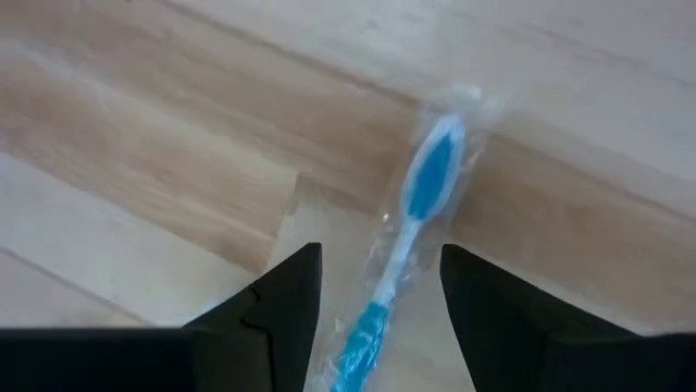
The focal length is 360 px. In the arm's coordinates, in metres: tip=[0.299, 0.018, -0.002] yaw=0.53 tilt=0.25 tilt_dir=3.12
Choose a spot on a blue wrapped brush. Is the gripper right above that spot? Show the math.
Blue wrapped brush: at (419, 201)
Where the gripper would land: (386, 245)
Error right in the image ≈ 0.009 m
Error up in the image ≈ 0.018 m
Image right, in the arm's axes = (cos(yaw), sin(yaw)) = (cos(0.53), sin(0.53)) = (0.863, 0.506)
Image up, in the arm's axes = (-sin(yaw), cos(yaw)) = (-0.506, 0.863)
Move = error right × image right + error up × image up = 0.009 × (0.863, 0.506) + 0.018 × (-0.506, 0.863) = (-0.001, 0.020) m
Goal = tip + move = (0.299, 0.018) + (-0.001, 0.020) = (0.298, 0.038) m
Distance to move = √((-0.001)² + 0.020²) = 0.02002 m
Lined up (within 0.02 m)? 0.02002 ≥ 0.02, so no
